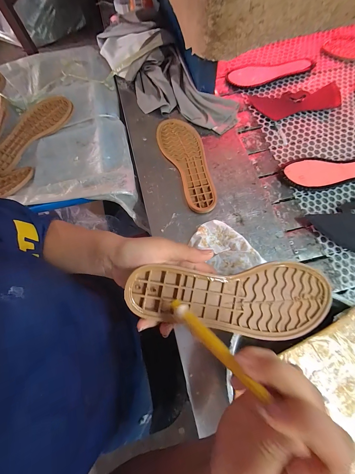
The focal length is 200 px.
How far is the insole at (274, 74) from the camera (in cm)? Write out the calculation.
Edges: (225, 79), (312, 67)
Real size ≈ 23.2 cm
Size in the image = √((312 − 225)² + (79 − 67)²) = 88 px
Distance = focal length × real size ÷ size in the image = 200 × 23.2 ÷ 88 = 52.7 cm
